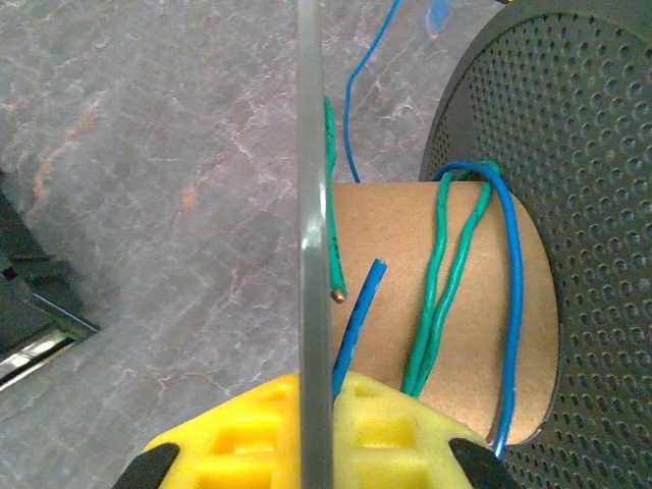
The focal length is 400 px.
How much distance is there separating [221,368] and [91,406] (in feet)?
0.345

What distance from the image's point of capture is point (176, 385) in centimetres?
32.9

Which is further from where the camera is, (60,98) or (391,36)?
(391,36)

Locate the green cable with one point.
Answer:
(454, 276)

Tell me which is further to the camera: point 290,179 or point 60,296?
point 290,179

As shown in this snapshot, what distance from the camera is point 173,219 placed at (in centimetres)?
33.1

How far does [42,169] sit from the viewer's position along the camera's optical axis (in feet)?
1.027

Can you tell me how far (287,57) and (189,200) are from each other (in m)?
0.151

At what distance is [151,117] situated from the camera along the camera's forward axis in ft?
1.077

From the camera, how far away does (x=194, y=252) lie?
33.3 cm

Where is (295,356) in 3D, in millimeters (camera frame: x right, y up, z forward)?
(-22, -96, 347)

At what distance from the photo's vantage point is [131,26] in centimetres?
32.6

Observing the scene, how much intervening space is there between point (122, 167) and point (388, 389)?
0.314 meters

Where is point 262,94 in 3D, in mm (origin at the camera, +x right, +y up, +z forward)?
(-51, 130, 345)

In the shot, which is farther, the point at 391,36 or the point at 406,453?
the point at 391,36

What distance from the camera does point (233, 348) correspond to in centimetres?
33.8

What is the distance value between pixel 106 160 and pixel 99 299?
0.112m

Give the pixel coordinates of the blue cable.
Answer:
(514, 275)

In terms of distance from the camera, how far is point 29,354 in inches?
10.83
